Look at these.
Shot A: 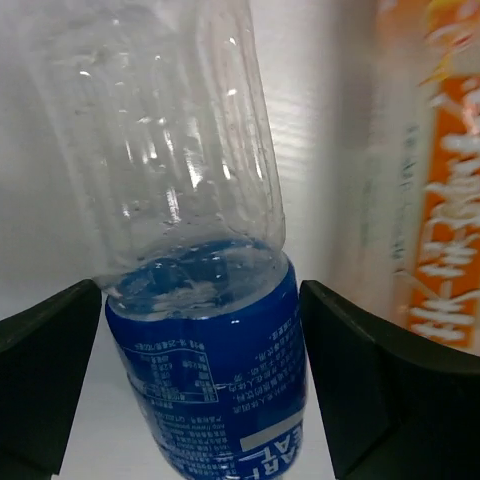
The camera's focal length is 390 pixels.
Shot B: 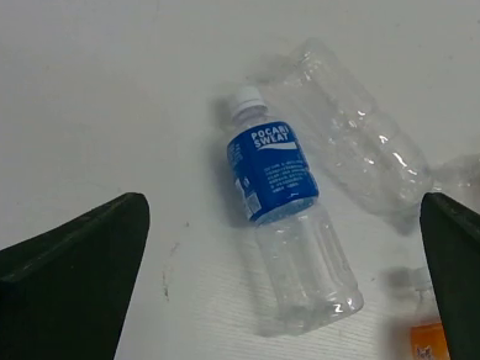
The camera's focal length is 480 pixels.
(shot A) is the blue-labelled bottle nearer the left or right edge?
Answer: left
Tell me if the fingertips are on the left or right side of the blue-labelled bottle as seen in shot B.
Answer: left
